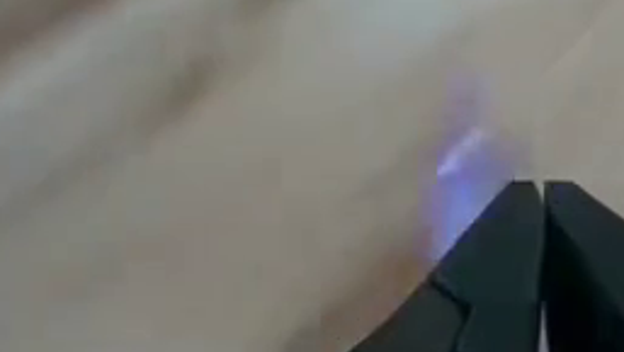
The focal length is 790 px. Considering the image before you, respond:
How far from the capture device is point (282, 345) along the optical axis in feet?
0.431

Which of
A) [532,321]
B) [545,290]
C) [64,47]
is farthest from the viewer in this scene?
[64,47]

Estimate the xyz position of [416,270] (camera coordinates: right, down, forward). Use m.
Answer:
(0.018, 0.016, 0.133)

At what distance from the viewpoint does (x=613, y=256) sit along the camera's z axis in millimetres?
78

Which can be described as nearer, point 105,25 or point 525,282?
point 525,282

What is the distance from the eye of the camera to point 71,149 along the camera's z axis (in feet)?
0.400

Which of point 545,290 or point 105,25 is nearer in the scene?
point 545,290

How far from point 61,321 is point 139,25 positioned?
44 mm

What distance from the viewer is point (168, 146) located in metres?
0.124

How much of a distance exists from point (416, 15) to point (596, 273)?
62 mm

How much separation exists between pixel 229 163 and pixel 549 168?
0.176ft

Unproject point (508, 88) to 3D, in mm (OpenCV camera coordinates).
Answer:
(33, -15, 130)

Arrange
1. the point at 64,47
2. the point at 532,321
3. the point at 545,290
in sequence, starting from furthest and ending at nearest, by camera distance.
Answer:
the point at 64,47, the point at 545,290, the point at 532,321

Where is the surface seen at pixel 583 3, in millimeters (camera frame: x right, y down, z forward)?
(47, -30, 129)

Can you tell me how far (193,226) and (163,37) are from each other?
0.094 feet

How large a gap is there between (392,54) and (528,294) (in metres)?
0.063

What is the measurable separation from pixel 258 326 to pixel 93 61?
4.7cm

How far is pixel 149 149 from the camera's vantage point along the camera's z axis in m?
0.123

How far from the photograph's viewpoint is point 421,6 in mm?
125

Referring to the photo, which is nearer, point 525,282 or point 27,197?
point 525,282

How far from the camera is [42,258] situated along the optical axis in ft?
0.407

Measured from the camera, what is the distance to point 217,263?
5.03 inches

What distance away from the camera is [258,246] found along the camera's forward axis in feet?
0.420
